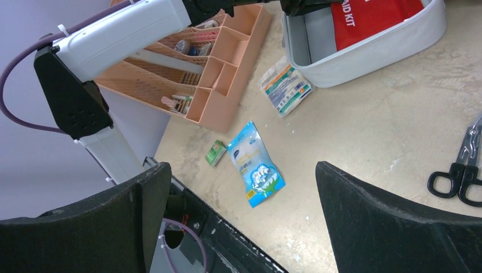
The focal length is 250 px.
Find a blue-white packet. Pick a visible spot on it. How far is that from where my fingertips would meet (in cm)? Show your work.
Where the fingertips would meet: pixel (242, 165), depth: about 15.0 cm
Blue-white packet: pixel (246, 150), depth: about 54.4 cm
Ahead = object depth - fingertip depth = 54.4 - 15.0 = 39.4 cm
Right of the fingertips: about 0.5 cm
Down from the fingertips: about 0.6 cm
Distance = sqrt(ahead^2 + right^2 + down^2) = sqrt(39.4^2 + 0.5^2 + 0.6^2) = 39.4 cm
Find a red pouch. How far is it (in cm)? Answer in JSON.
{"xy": [364, 17], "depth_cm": 42.4}
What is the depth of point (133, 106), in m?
0.771
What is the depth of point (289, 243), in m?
0.433
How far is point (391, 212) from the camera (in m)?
0.074
